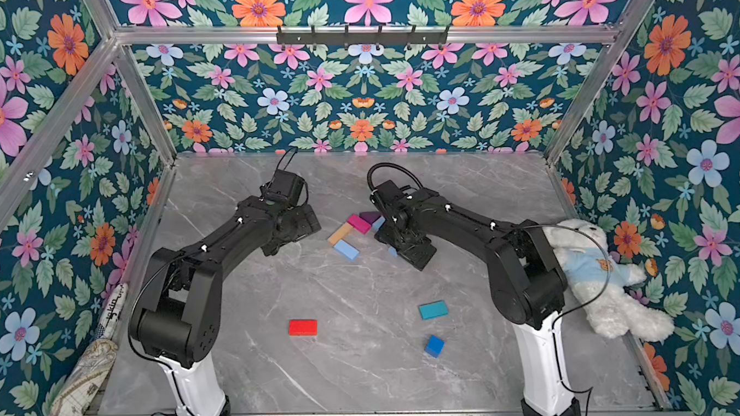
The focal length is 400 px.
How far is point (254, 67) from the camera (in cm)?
103.9
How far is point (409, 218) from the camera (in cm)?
74.3
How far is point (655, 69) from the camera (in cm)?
86.7
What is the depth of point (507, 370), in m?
0.839
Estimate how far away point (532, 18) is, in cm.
93.9
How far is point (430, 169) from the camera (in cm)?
119.6
